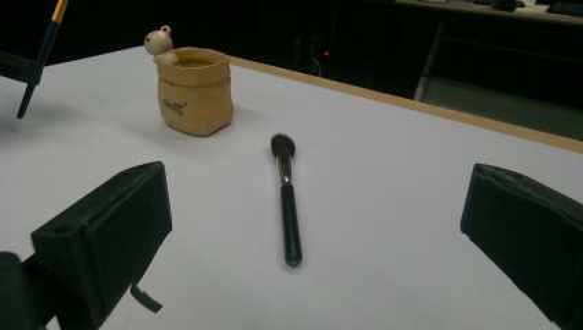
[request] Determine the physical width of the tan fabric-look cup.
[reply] A gripper closing on the tan fabric-look cup needs an opening of about 7.6 cm.
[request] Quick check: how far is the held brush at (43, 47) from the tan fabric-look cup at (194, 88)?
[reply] The segment joining the held brush at (43, 47) and the tan fabric-look cup has a length of 16.5 cm.
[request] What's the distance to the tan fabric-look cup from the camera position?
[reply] In this image, the depth of the tan fabric-look cup is roughly 29.9 cm.
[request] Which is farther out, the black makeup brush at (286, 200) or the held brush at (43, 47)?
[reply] Of the black makeup brush at (286, 200) and the held brush at (43, 47), the camera is farther from the held brush.
